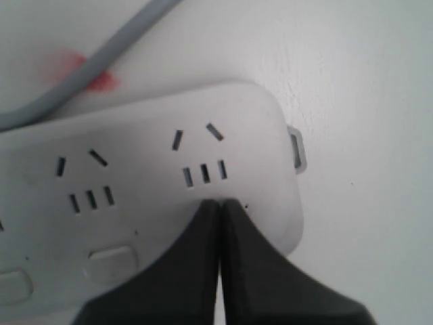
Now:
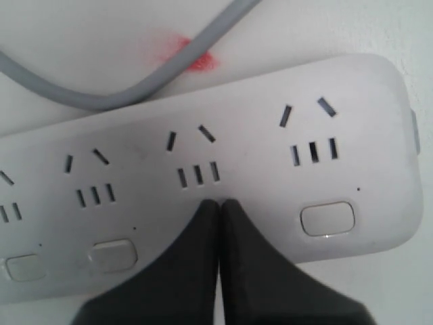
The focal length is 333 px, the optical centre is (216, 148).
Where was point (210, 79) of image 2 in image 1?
[110, 98]
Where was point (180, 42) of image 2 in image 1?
[76, 60]
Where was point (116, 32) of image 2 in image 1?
[4, 49]
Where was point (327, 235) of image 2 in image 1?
hidden
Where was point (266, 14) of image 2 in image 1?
[163, 36]
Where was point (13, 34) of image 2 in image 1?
out of view
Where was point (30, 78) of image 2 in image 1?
out of view
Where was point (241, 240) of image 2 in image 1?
on the gripper
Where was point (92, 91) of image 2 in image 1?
out of view
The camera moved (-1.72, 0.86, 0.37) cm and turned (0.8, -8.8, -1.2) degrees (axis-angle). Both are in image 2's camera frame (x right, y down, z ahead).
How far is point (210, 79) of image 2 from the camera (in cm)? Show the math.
Same point in image 1: (110, 98)
Lens distortion: small
Corrected for the turn = (110, 98) rotated by (-0.8, 8.8, 1.2) degrees = (165, 103)
Disparity in x = 165 − 210 = -45 px
Pixels from centre = 165 − 216 = -51 px
Depth = (focal length × move right − pixels from centre × move ahead) ÷ disparity = (333 × (-1.72) − (-51) × 0.37) ÷ (-45) = (-572.76 − (-18.87)) ÷ (-45) = -553.89 ÷ (-45) = 12.3 cm
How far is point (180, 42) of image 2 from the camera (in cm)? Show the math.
Same point in image 1: (76, 60)
Lens distortion: small
Corrected for the turn = (76, 60) rotated by (-0.8, 8.8, 1.2) degrees = (135, 67)
Disparity in x = 135 − 180 = -45 px
Pixels from centre = 135 − 216 = -81 px
Depth = (focal length × move right − pixels from centre × move ahead) ÷ disparity = (333 × (-1.72) − (-81) × 0.37) ÷ (-45) = (-572.76 − (-29.97)) ÷ (-45) = -542.79 ÷ (-45) = 12.1 cm
